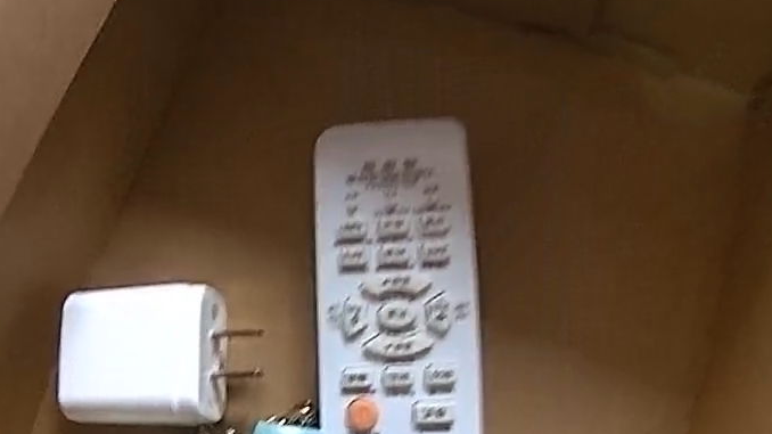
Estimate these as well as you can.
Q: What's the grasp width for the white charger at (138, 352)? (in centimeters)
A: Around 5.3 cm.
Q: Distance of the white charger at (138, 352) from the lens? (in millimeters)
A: Around 208 mm.
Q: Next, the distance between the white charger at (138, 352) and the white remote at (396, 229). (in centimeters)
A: Around 8.5 cm.
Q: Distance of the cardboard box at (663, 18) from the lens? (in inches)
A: Around 7.6 in.
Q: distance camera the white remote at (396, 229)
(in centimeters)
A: Around 20.2 cm.
